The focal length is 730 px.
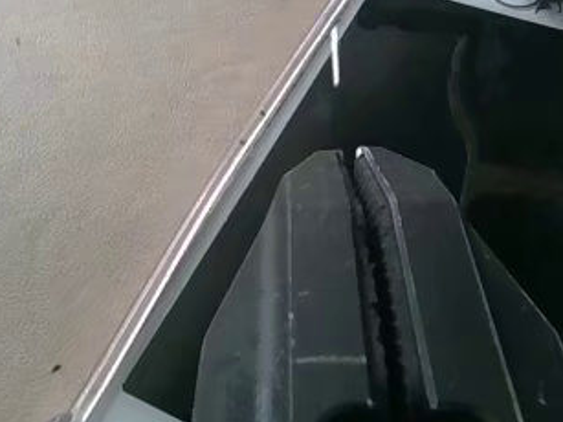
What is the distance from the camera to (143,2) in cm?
14.3

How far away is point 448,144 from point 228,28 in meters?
0.050

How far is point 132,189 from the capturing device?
0.120 metres

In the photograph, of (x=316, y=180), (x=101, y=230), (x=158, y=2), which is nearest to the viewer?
(x=316, y=180)

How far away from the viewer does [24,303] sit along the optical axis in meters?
0.109

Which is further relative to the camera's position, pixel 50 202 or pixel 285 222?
pixel 50 202

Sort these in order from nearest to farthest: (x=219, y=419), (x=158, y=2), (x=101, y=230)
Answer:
1. (x=219, y=419)
2. (x=101, y=230)
3. (x=158, y=2)

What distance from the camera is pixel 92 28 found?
5.44 inches

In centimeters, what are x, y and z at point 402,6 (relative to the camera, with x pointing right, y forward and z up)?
(2.3, 13.7, 4.0)

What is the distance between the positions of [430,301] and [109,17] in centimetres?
10.0

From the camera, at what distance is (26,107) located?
0.127 m

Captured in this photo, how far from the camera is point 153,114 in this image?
128mm

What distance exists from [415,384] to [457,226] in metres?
0.020

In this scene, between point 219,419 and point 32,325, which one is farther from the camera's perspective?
point 32,325

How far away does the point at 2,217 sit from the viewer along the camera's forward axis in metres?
0.116

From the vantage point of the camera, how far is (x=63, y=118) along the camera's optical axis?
0.416 feet

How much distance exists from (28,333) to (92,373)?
12 millimetres

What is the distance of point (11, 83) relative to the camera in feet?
0.426

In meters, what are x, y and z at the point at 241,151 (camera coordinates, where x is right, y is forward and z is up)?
(-0.007, 0.121, 0.010)

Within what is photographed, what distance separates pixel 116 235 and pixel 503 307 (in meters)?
0.068

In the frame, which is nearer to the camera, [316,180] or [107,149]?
[316,180]

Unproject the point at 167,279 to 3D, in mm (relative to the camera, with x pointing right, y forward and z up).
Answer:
(-16, 107, -10)
